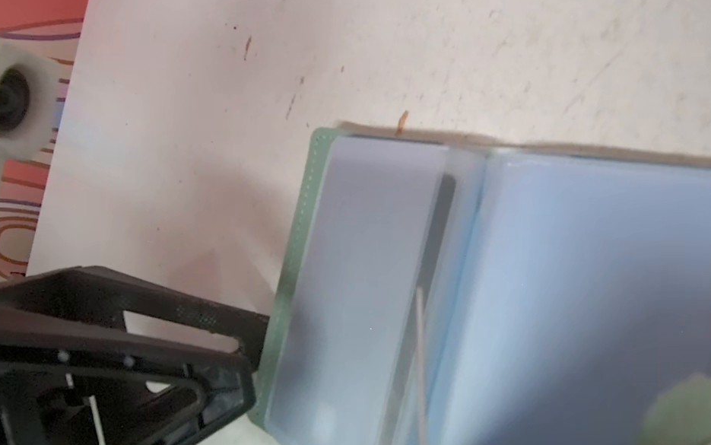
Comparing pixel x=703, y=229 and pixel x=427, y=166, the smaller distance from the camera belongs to pixel x=703, y=229.
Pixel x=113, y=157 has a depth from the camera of 384 millimetres.
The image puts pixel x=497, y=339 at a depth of 116 millimetres.
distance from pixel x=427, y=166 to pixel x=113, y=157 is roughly 307 millimetres
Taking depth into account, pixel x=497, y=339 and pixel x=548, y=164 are 40 millimetres apart.
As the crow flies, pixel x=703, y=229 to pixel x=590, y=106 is 43 millimetres.
